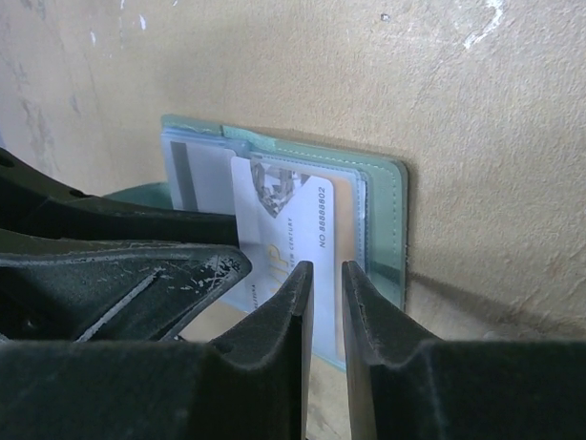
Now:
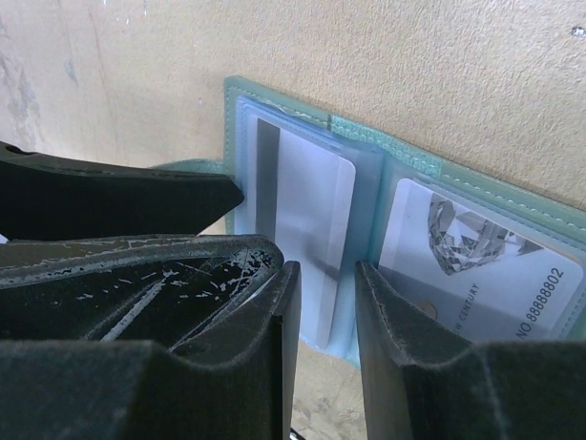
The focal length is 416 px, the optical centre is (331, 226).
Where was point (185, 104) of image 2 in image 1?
[156, 117]
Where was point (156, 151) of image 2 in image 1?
[140, 162]
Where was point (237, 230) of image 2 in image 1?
hidden
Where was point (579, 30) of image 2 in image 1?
[385, 16]
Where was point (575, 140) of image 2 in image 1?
[400, 98]
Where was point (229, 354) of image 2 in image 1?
on the gripper
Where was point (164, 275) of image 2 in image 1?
moved
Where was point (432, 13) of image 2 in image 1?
[300, 18]
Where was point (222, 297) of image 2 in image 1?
moved
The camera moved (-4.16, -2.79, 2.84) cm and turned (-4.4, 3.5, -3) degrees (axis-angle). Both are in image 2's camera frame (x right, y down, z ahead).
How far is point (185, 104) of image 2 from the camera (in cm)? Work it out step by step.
Same point in image 1: (156, 117)
Lens distortion: small
Without the rotation = (156, 117) rotated by (4.4, -3.5, 3) degrees = (128, 68)
Disparity in x = 128 - 185 = -57 px
Pixels from centre = 128 - 331 = -203 px
Depth = (focal length × move right - pixels from centre × move ahead) / disparity = (416 × (-4.16) - (-203) × 2.84) / (-57) = (-1730.56 - (-576.52)) / (-57) = -1154.04 / (-57) = 20.2 cm
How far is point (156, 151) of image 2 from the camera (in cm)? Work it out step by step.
Same point in image 1: (140, 162)
Lens distortion: small
Without the rotation = (140, 162) rotated by (4.4, -3.5, 3) degrees = (110, 115)
Disparity in x = 110 - 156 = -46 px
Pixels from centre = 110 - 331 = -221 px
Depth = (focal length × move right - pixels from centre × move ahead) / disparity = (416 × (-4.16) - (-221) × 2.84) / (-46) = (-1730.56 - (-627.64)) / (-46) = -1102.92 / (-46) = 24.0 cm
